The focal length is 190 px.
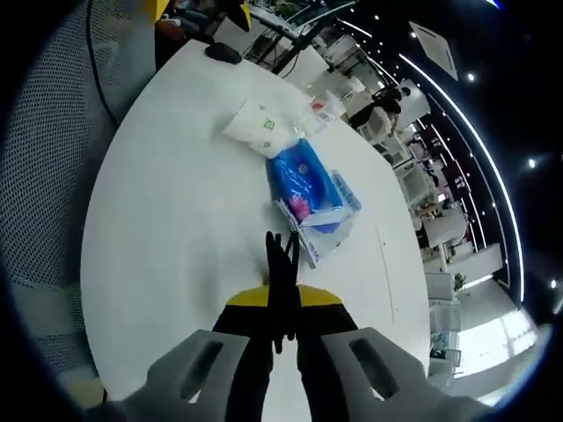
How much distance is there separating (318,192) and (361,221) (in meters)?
0.199

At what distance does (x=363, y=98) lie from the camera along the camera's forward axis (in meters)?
3.626

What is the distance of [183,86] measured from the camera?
22.8 cm

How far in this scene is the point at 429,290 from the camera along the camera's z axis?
3.516 feet

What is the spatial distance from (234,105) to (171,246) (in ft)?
0.854

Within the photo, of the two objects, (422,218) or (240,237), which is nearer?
(240,237)

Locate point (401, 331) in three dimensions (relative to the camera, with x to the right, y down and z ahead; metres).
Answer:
(0.337, 0.362, 0.364)

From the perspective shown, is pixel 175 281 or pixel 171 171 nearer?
pixel 175 281

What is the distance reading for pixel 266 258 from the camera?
21.3 centimetres

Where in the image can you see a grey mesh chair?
(44, 158)

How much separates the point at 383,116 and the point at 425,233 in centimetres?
174.6

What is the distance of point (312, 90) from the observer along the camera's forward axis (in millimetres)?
3112

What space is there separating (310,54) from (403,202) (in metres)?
1.648

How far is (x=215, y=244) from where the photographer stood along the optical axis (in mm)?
180

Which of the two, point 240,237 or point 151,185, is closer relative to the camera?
point 151,185

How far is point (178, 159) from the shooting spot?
0.186 m

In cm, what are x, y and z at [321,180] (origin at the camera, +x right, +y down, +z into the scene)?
(5.5, -3.9, 27.2)

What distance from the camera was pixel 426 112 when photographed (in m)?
3.934
